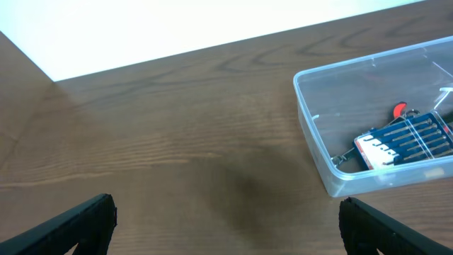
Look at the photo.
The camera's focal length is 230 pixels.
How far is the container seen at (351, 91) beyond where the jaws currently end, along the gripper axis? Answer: 0.353 m
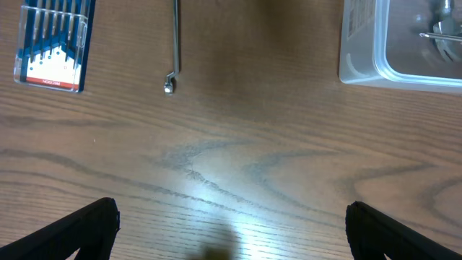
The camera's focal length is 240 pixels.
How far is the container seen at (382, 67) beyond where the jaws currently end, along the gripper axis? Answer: 0.107 m
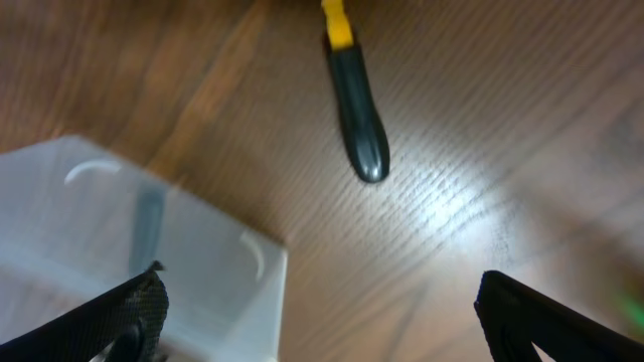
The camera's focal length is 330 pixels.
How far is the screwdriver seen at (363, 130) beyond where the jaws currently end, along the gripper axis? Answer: 0.100 m
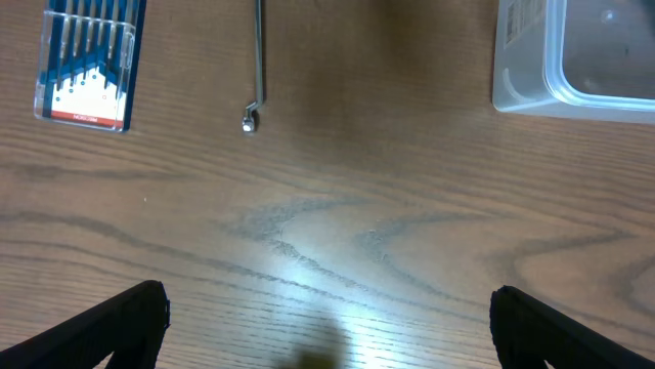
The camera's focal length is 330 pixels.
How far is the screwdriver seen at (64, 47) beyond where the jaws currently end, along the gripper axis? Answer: 0.222 m
